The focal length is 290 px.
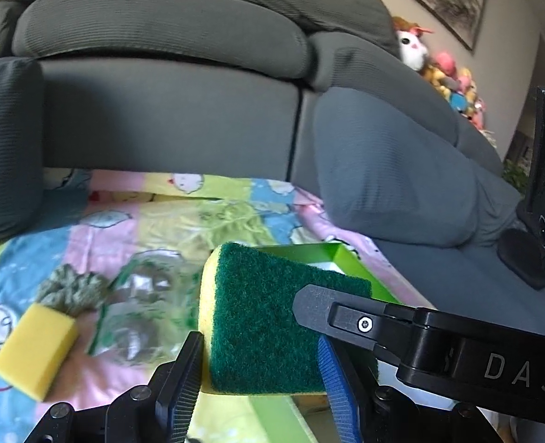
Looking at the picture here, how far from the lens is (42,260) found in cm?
32.4

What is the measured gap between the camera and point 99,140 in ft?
1.711

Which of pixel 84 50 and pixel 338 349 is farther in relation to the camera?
pixel 84 50

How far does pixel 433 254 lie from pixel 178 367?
2.673 ft

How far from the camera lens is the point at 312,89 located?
72.1 cm

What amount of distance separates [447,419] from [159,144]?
2.129 ft

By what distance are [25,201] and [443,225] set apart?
1014 millimetres

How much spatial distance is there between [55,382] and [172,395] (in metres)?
0.230

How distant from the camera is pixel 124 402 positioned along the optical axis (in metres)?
0.062

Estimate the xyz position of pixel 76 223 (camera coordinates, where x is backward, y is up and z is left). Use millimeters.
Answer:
(-423, 9, 344)

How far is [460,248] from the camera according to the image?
91.0cm

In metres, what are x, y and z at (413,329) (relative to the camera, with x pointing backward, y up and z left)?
(-0.062, -0.026, -0.035)

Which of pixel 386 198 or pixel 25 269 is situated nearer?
pixel 25 269

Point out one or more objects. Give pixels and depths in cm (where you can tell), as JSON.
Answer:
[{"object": "grey-green crumpled cloth", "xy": [74, 293], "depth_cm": 26.2}, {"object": "plain yellow foam sponge block", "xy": [37, 351], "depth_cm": 17.6}, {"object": "clear plastic bag", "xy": [141, 314]}]

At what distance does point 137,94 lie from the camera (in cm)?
53.5

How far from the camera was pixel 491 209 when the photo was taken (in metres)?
0.983

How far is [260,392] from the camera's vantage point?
0.100 meters

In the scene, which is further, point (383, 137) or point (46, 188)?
point (383, 137)
